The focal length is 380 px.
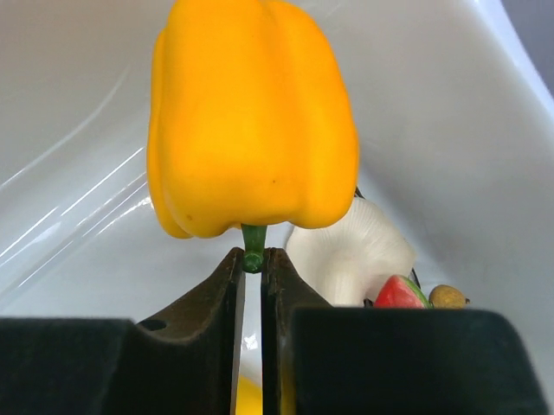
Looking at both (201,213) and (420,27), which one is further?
(420,27)

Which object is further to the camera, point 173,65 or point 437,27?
point 437,27

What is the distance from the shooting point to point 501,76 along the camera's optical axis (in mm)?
142

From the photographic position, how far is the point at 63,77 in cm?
15.7

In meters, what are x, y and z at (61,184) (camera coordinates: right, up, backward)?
(-0.129, 0.014, -0.223)

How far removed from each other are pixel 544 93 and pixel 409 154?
75mm

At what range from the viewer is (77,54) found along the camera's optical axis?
0.15 metres

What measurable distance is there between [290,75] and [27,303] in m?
0.20

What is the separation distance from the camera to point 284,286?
0.321ft

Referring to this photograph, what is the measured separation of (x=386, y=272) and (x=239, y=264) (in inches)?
4.85

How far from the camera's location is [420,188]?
21.9 cm

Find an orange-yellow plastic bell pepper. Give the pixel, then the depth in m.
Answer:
(254, 112), 0.109 m

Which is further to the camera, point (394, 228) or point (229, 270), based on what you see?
point (394, 228)

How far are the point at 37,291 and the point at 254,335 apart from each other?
13.2 cm

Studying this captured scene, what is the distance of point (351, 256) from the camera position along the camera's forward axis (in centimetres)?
21.7

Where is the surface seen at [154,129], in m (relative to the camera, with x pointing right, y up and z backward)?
(-0.040, 0.025, -0.122)

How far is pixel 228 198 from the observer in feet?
0.36

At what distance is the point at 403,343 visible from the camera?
0.03 m
